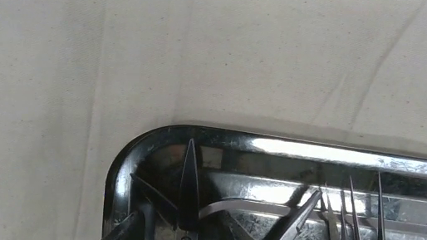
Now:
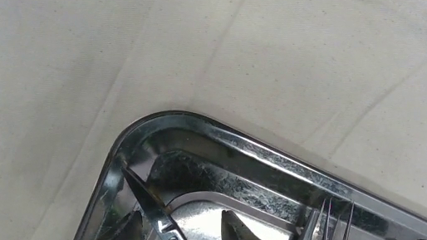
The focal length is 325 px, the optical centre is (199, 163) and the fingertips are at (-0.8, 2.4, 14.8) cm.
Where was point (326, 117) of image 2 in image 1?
[333, 83]
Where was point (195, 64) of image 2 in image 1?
[167, 72]
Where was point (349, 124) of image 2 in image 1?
[363, 84]
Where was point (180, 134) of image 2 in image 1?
[174, 149]
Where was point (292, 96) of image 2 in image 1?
[284, 73]
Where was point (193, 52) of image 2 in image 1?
[160, 60]
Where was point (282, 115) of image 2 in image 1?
[280, 97]
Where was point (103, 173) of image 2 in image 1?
[107, 205]
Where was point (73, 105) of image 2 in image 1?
[59, 151]
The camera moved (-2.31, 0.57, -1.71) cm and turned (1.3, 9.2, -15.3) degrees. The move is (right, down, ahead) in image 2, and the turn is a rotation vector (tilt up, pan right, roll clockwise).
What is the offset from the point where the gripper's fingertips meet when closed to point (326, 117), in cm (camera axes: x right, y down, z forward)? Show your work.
Same point in image 1: (333, 83)
Lens distortion: small
Without the rotation = (333, 83) rotated by (-1.3, -9.2, 15.3) degrees = (290, 124)
Disparity in x = 290 - 326 = -36 px
Pixels from centre = 290 - 199 = 91 px
Depth = (focal length · move right - pixels from centre · move ahead) / disparity = (325 · (-2.31) - 91 · (-1.71)) / (-36) = (-750.75 - (-155.61)) / (-36) = -595.14 / (-36) = 16.5 cm
Right of the camera = (x - centre x) · depth / focal length = (326 - 199) · 16.5 / 325 = 6.4 cm
Down from the camera = (y - centre y) · depth / focal length = (117 - 163) · 16.5 / 325 = -2.3 cm
Offset = (right, down, depth) - fingertips = (6.4, -2.3, 16.5) - (-0.8, 2.4, 14.8) = (7.2, -4.7, 1.7) cm
Is that point where the fingertips would close? no
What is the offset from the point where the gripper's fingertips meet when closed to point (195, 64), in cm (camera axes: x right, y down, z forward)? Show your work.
Same point in image 1: (167, 72)
Lens distortion: small
Without the rotation = (167, 72) rotated by (-1.3, -9.2, 15.3) degrees = (139, 66)
Disparity in x = 139 - 195 = -56 px
Pixels from centre = 139 - 199 = -60 px
Depth = (focal length · move right - pixels from centre · move ahead) / disparity = (325 · (-2.31) - (-60) · (-1.71)) / (-56) = (-750.75 - 102.6) / (-56) = -853.35 / (-56) = 15.2 cm
Right of the camera = (x - centre x) · depth / focal length = (195 - 199) · 15.2 / 325 = -0.2 cm
Down from the camera = (y - centre y) · depth / focal length = (64 - 163) · 15.2 / 325 = -4.6 cm
Offset = (right, down, depth) - fingertips = (-0.2, -4.6, 15.2) - (-0.8, 2.4, 14.8) = (0.6, -7.0, 0.4) cm
Is that point where the fingertips would close? no
